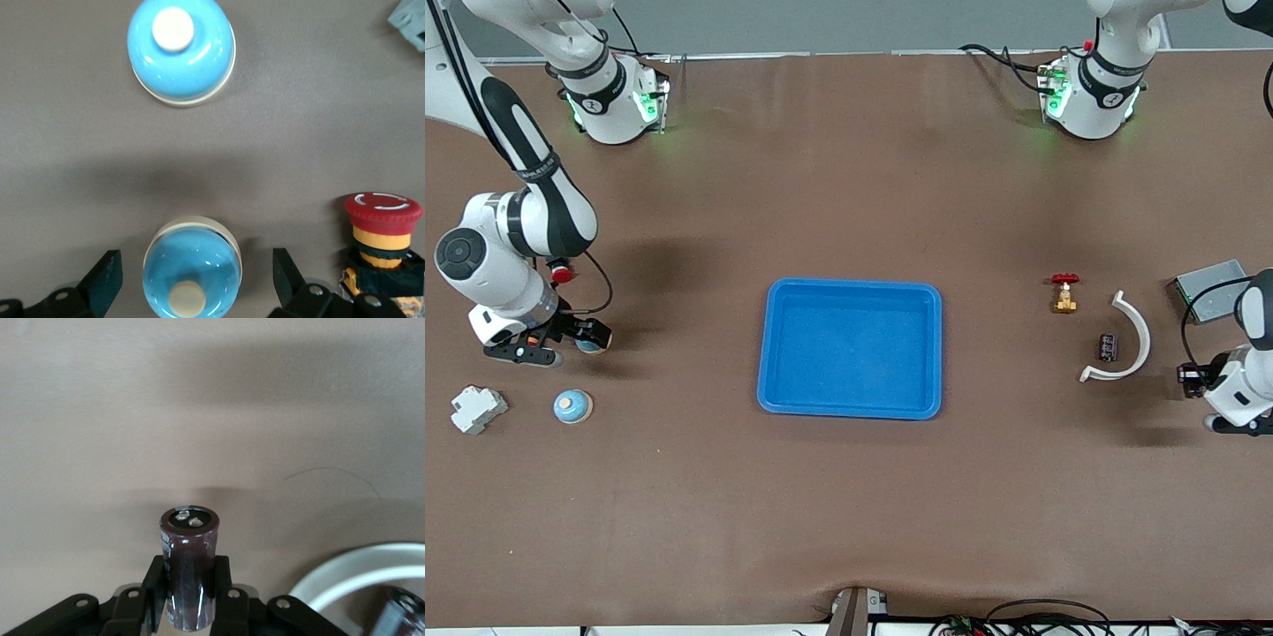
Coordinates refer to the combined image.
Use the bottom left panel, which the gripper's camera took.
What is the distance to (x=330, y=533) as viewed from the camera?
0.19 metres

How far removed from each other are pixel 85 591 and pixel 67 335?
18.0 cm

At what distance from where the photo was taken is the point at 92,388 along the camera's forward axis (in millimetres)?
165

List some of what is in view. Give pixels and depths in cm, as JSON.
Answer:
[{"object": "dark brown electrolytic capacitor", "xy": [190, 541], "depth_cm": 13.1}]

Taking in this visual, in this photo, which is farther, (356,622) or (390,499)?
(356,622)

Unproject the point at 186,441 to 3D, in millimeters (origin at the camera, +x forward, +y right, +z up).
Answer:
(174, -16, 22)

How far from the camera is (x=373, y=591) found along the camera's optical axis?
0.21 m

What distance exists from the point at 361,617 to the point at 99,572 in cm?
19.9

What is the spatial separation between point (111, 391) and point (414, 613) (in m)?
0.23

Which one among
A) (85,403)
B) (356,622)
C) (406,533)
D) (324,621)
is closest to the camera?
(324,621)

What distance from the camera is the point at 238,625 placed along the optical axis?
9.1cm

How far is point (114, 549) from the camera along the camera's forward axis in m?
0.20

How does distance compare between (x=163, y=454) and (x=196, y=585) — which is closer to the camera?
(x=196, y=585)

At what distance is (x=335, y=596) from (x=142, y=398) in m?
0.17

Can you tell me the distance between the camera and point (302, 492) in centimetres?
18.2

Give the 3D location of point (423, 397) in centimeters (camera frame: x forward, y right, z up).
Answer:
(15.9, 11.8, 4.5)

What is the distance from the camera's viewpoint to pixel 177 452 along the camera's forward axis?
0.18m

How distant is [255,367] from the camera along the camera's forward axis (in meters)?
0.16
